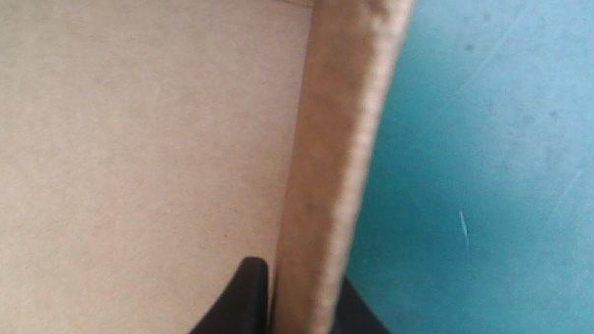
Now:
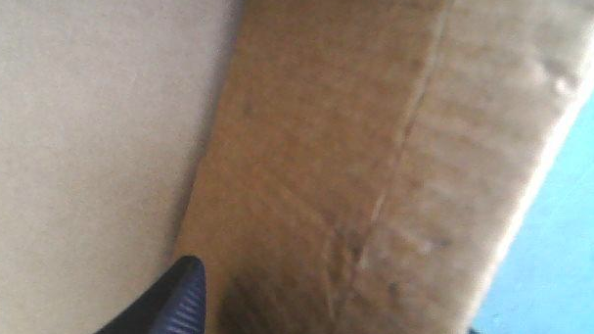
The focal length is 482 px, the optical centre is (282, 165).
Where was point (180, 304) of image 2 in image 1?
on the gripper
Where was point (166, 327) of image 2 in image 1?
on the gripper
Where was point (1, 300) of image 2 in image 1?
out of view
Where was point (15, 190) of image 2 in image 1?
out of view
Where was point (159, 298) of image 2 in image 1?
on the gripper
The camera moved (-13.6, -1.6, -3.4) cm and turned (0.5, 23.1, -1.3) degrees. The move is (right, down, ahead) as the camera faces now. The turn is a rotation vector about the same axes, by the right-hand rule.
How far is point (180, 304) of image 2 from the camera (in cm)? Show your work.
Match in image 1: it moves with the camera, so can't triangulate
Depth ≈ 9.6 cm
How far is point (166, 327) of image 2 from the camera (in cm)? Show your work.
Match in image 1: it moves with the camera, so can't triangulate
Depth ≈ 8.7 cm
